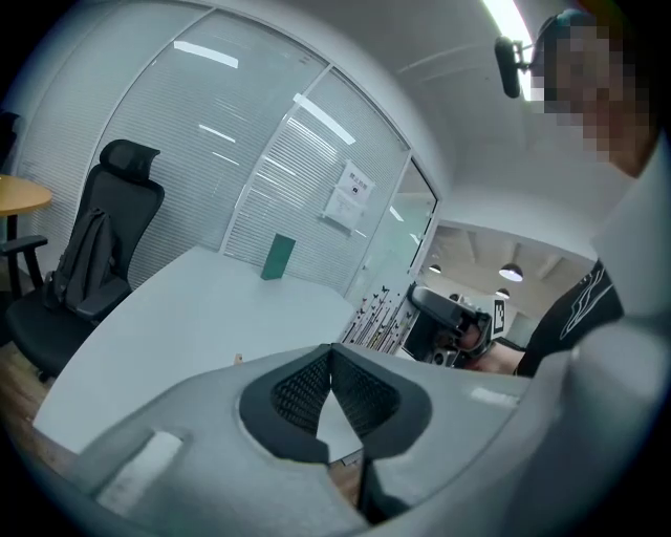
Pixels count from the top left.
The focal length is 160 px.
So how far away from us is the point at (341, 327) in this picture in centimeters? Answer: 66.9 centimetres.
Checking: how far is the point at (330, 326) from the point at (368, 153) in centimeters? Answer: 134.3 centimetres.
Work out whether the point at (381, 346) or the point at (368, 153) is the more distant one. Answer: The point at (368, 153).
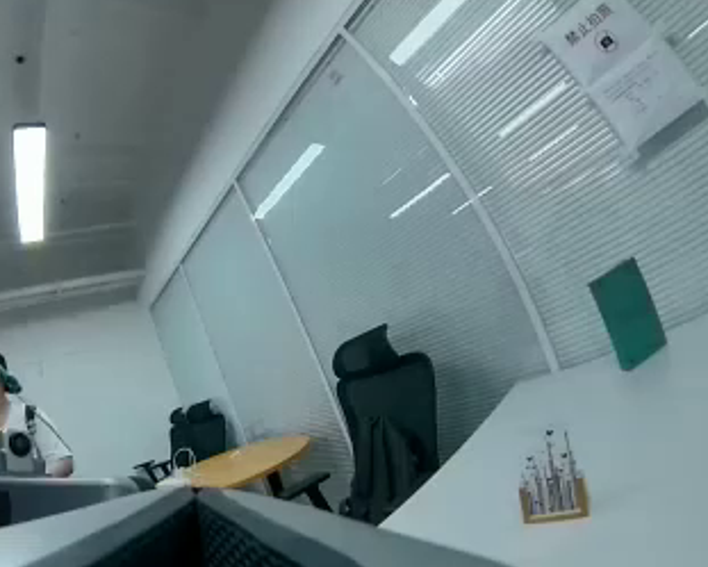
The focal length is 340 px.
So how far away from us is the point at (283, 265) in this picture in centimeters? Answer: 202.2 centimetres.
Checking: how far is the point at (283, 265) from the point at (231, 344) in centimeters? Answer: 86.4 centimetres.
Work out whether the point at (23, 299) or the point at (385, 404) is the more distant one. Answer: The point at (23, 299).
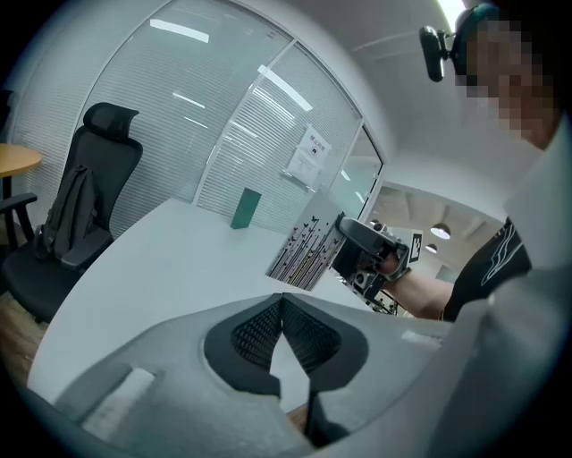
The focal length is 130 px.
So how far away from us is the point at (223, 283) in this picture in centimeters? Answer: 35.0 centimetres.
Checking: how far is the point at (330, 189) from the point at (361, 279) in centimeters? Answer: 127.9 centimetres.
Work out whether the point at (330, 189) or the point at (313, 271) is the more distant one. Answer: The point at (330, 189).
